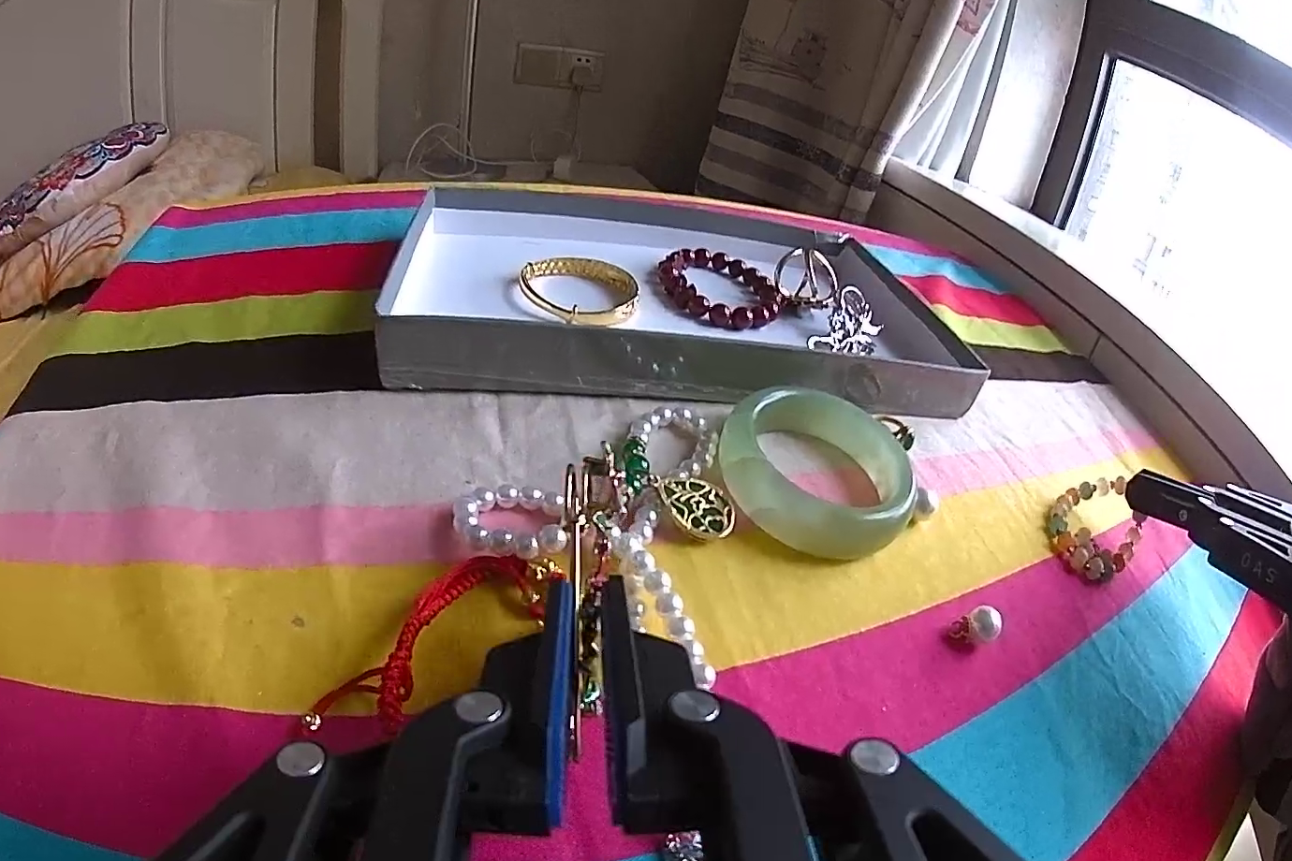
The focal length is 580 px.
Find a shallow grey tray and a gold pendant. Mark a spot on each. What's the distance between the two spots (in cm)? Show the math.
Shallow grey tray: at (637, 361), depth ≈ 22.0 cm
Gold pendant: at (697, 508), depth ≈ 18.3 cm
Difference in the image plane ≈ 5.6 cm
Depth difference = 22.0 - 18.3 = 3.7 cm
Straight-line distance = sqrt(difference in the image plane^2 + depth difference^2) = sqrt(5.6^2 + 3.7^2) = 6.7 cm
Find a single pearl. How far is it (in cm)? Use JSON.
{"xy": [987, 622], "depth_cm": 15.5}
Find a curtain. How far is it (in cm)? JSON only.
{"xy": [859, 7], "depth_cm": 62.6}
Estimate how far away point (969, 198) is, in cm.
55.0
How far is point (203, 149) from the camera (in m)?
0.748
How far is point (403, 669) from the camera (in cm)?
12.8
